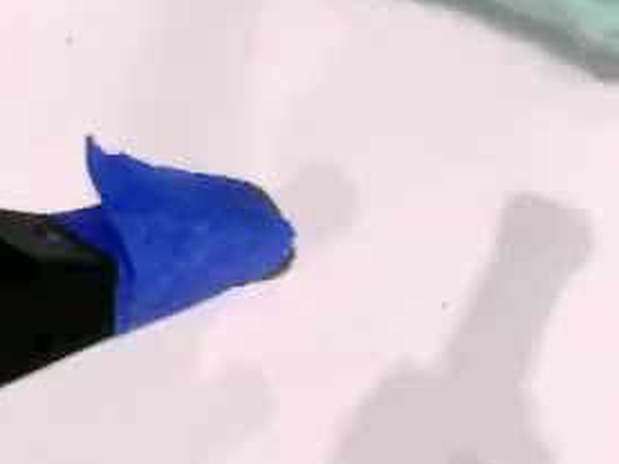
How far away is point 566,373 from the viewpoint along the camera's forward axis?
0.558 ft

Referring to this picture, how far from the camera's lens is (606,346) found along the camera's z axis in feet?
0.55

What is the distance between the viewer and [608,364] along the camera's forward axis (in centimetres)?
16.7

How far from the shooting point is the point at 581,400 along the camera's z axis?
0.17m
